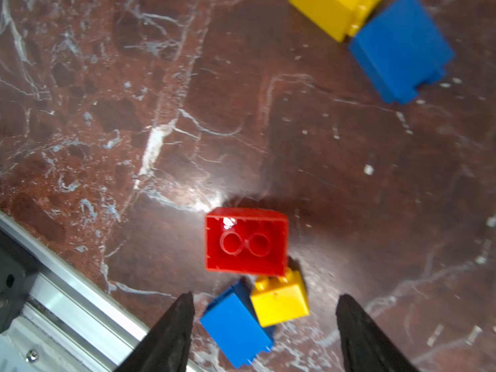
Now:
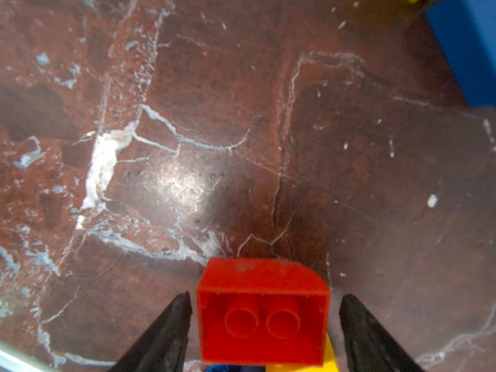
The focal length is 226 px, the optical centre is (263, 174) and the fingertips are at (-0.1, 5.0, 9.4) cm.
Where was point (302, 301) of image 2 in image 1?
[269, 226]
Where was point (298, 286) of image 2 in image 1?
[267, 216]
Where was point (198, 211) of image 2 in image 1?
[210, 176]
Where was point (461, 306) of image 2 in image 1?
[402, 255]
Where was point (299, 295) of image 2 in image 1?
[267, 221]
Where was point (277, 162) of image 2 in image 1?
[260, 143]
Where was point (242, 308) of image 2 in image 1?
[232, 232]
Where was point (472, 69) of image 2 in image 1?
[376, 78]
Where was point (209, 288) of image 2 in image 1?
[212, 215]
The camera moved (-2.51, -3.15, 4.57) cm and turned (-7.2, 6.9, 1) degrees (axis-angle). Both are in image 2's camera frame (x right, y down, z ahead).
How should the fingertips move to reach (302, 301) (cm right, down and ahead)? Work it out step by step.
In image 1: (269, 226)
Lens distortion: small
With the camera's turn undone = (269, 226) rotated by (7.2, -6.9, -1) degrees = (242, 197)
Shift in y = 197 - 301 = -104 px
Pixels from centre = 197 - 174 = 23 px
Depth = (focal length * move down - pixels from centre * move ahead) / shift = (226 * (-3.15) - 23 * 4.57) / (-104) = (-711.9 - 105.11) / (-104) = -817.01 / (-104) = 7.9 cm
Right of the camera ~ 1.4 cm
Down from the camera ~ 4.1 cm
Offset = (right, down, depth) - fingertips = (1.4, 4.1, 7.9) - (-0.1, 5.0, 9.4) = (1.5, -0.9, -1.5) cm
Between the fingers? maybe
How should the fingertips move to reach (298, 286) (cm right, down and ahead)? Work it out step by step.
In image 1: (267, 216)
Lens distortion: small
With the camera's turn undone = (267, 216) rotated by (7.2, -6.9, -1) degrees = (240, 187)
Shift in y = 187 - 286 = -99 px
Pixels from centre = 187 - 174 = 13 px
Depth = (focal length * move down - pixels from centre * move ahead) / shift = (226 * (-3.15) - 13 * 4.57) / (-99) = (-711.9 - 59.41) / (-99) = -771.31 / (-99) = 7.8 cm
Right of the camera ~ 1.2 cm
Down from the camera ~ 3.6 cm
Offset = (right, down, depth) - fingertips = (1.2, 3.6, 7.8) - (-0.1, 5.0, 9.4) = (1.3, -1.4, -1.6) cm
Between the fingers? no
